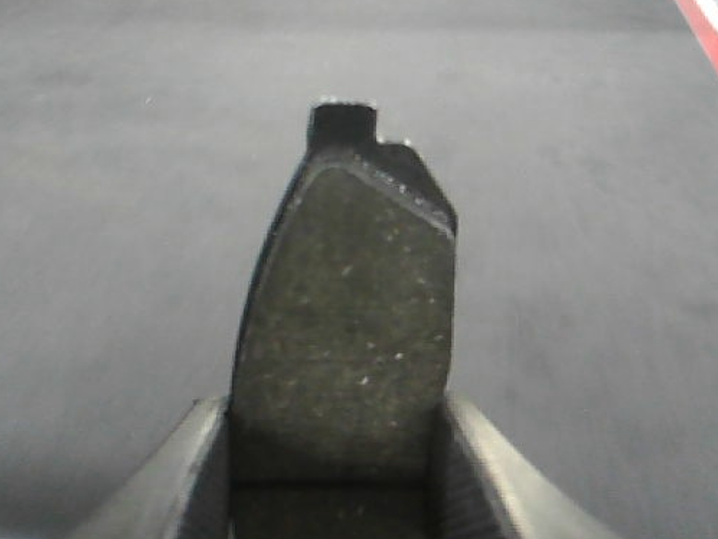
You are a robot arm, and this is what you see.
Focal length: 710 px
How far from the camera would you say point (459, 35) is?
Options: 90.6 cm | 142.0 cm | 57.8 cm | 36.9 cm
90.6 cm
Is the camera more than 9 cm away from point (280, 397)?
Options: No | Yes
Yes
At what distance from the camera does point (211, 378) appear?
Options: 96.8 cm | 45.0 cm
45.0 cm
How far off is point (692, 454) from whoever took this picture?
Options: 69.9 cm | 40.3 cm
40.3 cm
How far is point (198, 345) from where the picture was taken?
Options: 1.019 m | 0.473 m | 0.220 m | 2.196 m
0.473 m
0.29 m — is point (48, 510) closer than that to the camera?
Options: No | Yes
No
